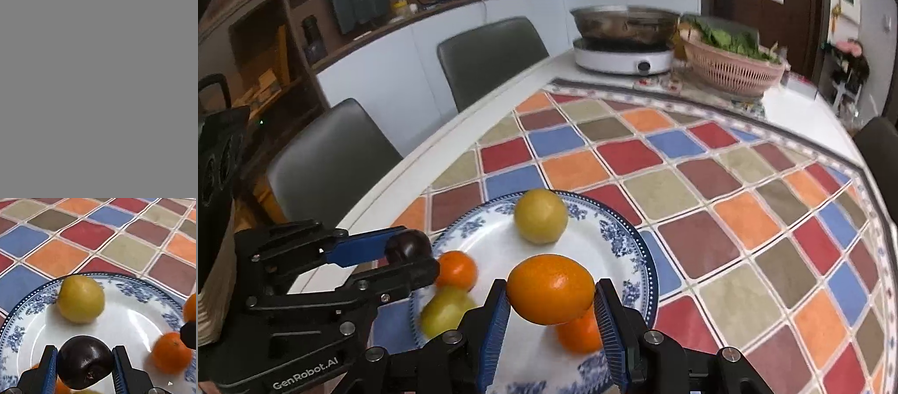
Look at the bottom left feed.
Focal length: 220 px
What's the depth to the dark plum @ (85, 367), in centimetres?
10.2 centimetres
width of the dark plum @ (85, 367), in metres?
0.029 metres
